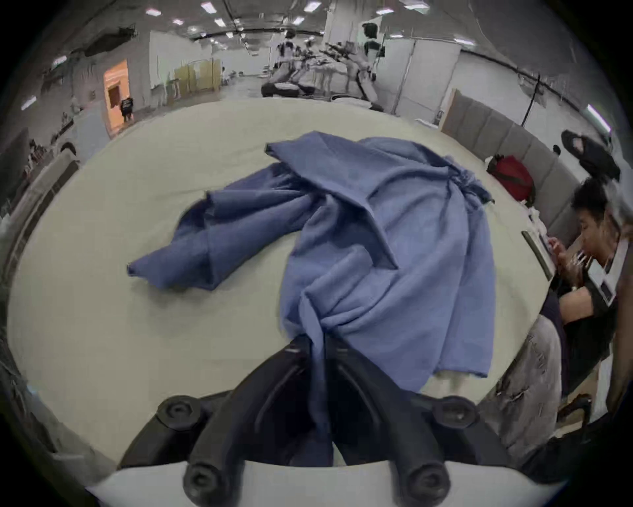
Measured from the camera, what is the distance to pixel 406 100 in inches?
86.40

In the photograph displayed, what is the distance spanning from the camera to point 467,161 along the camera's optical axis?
558mm

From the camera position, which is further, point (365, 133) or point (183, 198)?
point (365, 133)

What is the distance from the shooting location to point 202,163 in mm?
228

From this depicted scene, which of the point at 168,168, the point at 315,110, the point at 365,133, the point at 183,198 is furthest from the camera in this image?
the point at 315,110

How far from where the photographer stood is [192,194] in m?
0.182

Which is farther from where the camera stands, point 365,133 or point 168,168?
point 365,133

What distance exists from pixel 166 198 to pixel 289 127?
0.309 m

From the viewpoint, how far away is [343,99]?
188.0 centimetres

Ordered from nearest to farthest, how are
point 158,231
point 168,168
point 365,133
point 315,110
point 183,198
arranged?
point 158,231 < point 183,198 < point 168,168 < point 365,133 < point 315,110

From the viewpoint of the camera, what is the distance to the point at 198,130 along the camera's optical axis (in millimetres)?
333

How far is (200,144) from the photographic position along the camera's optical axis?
10.84 inches

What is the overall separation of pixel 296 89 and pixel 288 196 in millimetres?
3824

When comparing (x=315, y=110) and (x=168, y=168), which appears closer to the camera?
(x=168, y=168)

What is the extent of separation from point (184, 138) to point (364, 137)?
0.424 meters

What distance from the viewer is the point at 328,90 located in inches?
124.63

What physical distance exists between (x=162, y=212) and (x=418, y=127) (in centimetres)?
113.1

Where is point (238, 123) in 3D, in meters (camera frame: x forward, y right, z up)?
(0.361, -0.192, 0.320)

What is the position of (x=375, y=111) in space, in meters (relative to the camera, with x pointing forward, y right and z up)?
(0.815, 0.326, 0.794)

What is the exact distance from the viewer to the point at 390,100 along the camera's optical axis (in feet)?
8.295

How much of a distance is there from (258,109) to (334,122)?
273 millimetres

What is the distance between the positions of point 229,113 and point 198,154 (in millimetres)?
350

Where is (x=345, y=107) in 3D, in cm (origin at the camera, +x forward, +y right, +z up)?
(71.0, 13.8, 70.2)
